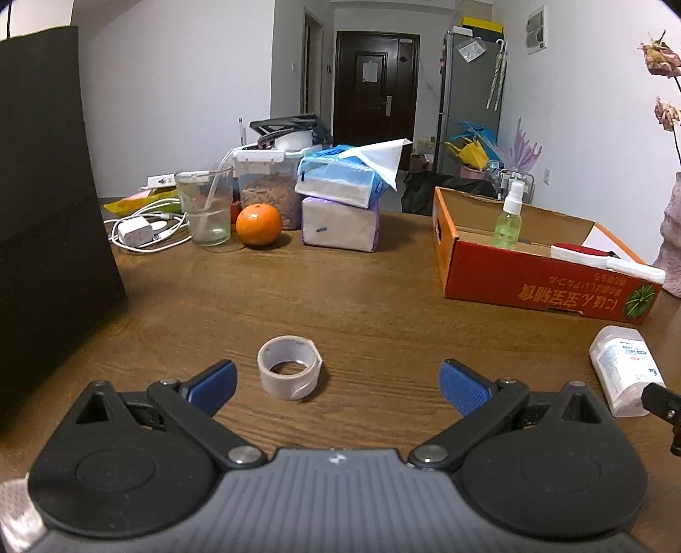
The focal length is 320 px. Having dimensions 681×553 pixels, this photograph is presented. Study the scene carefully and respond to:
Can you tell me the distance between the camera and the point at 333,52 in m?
3.70

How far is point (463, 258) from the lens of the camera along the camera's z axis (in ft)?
1.02

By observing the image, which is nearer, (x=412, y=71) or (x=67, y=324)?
(x=67, y=324)

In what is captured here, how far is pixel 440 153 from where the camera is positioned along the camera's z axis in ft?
9.03

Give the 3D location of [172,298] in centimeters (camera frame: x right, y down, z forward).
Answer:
(-18.5, 1.7, 32.1)

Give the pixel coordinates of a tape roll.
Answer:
(290, 367)

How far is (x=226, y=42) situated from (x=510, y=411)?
3050mm

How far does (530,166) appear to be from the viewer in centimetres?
175.5

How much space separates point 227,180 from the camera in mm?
416

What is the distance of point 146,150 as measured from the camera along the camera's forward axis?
264.5 centimetres

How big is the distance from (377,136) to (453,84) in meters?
2.05

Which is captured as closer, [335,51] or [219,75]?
[219,75]

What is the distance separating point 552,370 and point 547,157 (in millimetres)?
1851

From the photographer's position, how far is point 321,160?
38.3 cm

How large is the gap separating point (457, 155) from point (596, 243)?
234.7cm

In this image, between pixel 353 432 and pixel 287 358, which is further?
pixel 287 358

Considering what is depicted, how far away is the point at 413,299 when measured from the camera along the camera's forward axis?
1.114 ft

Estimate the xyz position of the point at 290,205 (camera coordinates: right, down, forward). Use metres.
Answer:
(-0.072, -0.117, 0.463)
